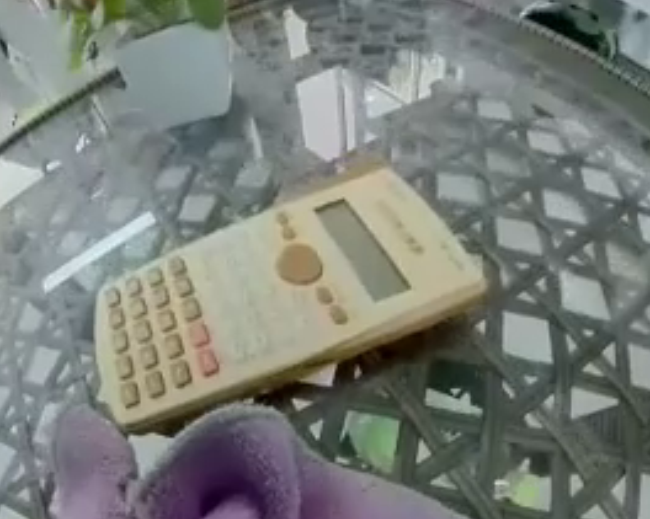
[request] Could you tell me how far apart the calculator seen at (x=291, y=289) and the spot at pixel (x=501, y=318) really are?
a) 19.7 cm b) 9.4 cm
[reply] b
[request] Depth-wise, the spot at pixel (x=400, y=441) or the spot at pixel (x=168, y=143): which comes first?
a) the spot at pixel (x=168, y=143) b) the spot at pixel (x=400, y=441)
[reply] b
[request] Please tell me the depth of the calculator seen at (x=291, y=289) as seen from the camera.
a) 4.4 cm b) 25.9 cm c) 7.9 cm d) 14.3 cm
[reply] d
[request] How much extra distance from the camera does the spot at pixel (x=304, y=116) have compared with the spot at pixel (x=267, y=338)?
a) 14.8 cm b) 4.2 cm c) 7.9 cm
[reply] a
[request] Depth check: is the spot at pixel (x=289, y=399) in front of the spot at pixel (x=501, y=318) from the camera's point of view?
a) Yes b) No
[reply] a
